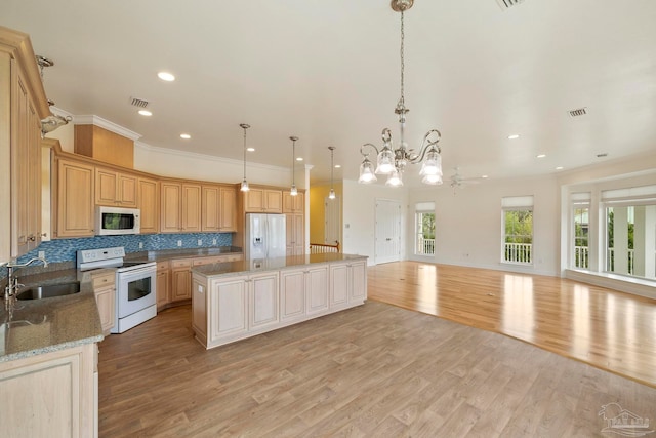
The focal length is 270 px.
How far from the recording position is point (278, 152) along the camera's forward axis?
5500 millimetres

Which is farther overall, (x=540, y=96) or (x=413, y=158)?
(x=540, y=96)

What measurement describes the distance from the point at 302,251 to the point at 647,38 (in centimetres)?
597

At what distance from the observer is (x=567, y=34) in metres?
2.03

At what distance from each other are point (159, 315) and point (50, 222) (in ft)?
6.50

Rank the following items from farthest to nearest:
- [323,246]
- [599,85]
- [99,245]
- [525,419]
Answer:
[323,246] → [99,245] → [599,85] → [525,419]

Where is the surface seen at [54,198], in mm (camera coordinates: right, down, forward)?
(-3253, -244, 3242)

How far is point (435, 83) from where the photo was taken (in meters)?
2.78

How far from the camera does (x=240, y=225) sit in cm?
573

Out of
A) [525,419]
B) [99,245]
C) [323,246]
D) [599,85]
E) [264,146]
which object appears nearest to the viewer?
[525,419]

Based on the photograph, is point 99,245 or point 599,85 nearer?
point 599,85

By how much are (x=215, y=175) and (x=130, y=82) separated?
3.21m

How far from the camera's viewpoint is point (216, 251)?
18.6 ft

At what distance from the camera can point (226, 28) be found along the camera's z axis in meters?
2.02

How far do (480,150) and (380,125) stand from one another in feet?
8.15

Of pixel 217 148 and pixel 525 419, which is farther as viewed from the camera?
pixel 217 148

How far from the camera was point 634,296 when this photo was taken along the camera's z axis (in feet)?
18.3

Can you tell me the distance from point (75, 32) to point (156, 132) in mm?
2462

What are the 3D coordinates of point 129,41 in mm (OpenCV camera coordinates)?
(-1572, -1406, 2158)

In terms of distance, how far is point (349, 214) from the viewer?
8.74 meters

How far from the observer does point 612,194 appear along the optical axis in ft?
21.1

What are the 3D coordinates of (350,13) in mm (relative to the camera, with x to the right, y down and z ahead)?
(151, -1402, 1861)

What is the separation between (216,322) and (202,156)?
3.79 metres
